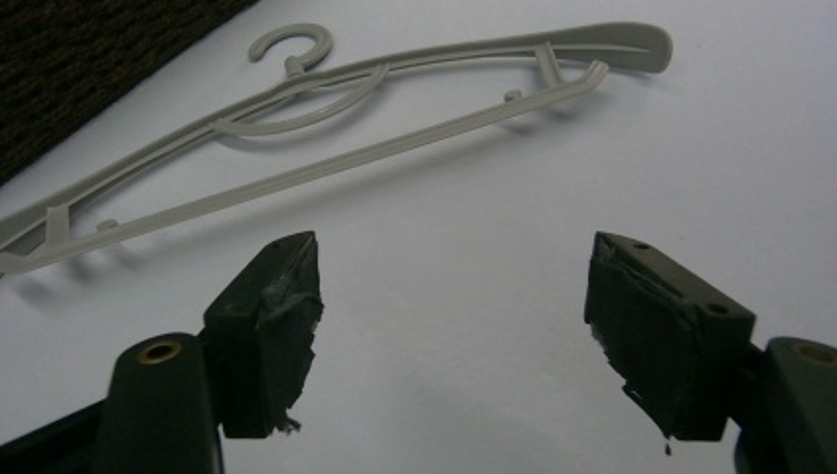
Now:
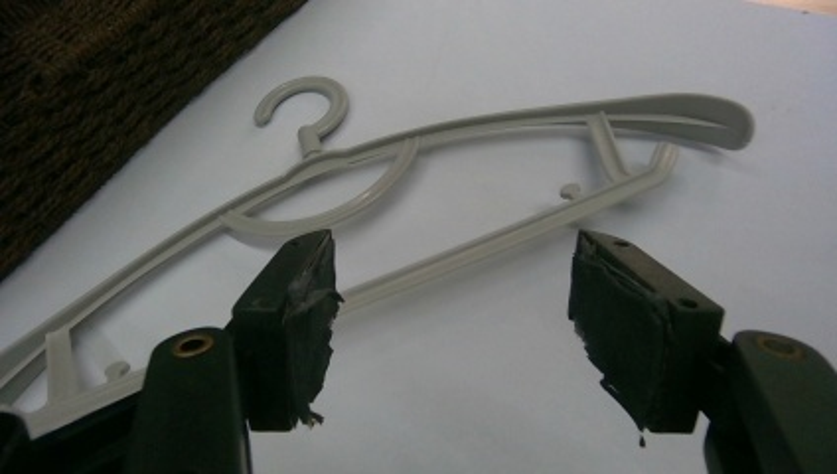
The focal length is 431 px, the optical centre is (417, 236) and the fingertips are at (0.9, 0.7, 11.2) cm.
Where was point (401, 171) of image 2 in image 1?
[373, 86]
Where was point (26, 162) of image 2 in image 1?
[43, 68]
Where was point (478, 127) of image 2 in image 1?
[441, 55]
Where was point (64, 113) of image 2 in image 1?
[80, 29]
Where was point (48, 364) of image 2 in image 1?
[47, 235]
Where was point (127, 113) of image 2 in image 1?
[135, 41]
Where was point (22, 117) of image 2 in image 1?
[44, 25]
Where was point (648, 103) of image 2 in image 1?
[588, 33]
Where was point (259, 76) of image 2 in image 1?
[257, 25]
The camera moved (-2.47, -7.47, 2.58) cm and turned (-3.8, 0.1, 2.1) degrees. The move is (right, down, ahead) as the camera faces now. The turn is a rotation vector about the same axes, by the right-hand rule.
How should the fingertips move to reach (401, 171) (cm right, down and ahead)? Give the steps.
Same point in image 1: (373, 86)
Lens distortion: small
Corrected for the turn = (373, 86) rotated by (3.8, -0.1, -2.1) degrees = (365, 55)
Shift in y = 55 - 171 = -116 px
Pixels from centre = 55 - 236 = -181 px
Depth = (focal length * move down - pixels from centre * move ahead) / shift = (431 * (-7.47) - (-181) * 2.58) / (-116) = (-3219.57 - (-466.98)) / (-116) = -2752.59 / (-116) = 23.7 cm
Right of the camera = (x - centre x) * depth / focal length = (401 - 417) * 23.7 / 431 = -0.9 cm
Down from the camera = (y - centre y) * depth / focal length = (171 - 236) * 23.7 / 431 = -3.6 cm
Offset = (right, down, depth) - fingertips = (-0.9, -3.6, 23.7) - (0.9, 0.7, 11.2) = (-1.8, -4.3, 12.5) cm
Between the fingers? no
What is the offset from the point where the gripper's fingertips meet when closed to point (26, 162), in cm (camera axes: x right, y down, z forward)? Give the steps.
Same point in image 1: (43, 68)
Lens distortion: small
Corrected for the turn = (43, 68) rotated by (3.8, -0.1, -2.1) degrees = (25, 48)
Shift in y = 48 - 162 = -114 px
Pixels from centre = 48 - 236 = -188 px
Depth = (focal length * move down - pixels from centre * move ahead) / shift = (431 * (-7.47) - (-188) * 2.58) / (-114) = (-3219.57 - (-485.04)) / (-114) = -2734.53 / (-114) = 24.0 cm
Right of the camera ≈ -22.0 cm
Down from the camera ≈ -4.1 cm
Offset = (right, down, depth) - fingertips = (-22.0, -4.1, 24.0) - (0.9, 0.7, 11.2) = (-22.9, -4.8, 12.8) cm
Between the fingers? no
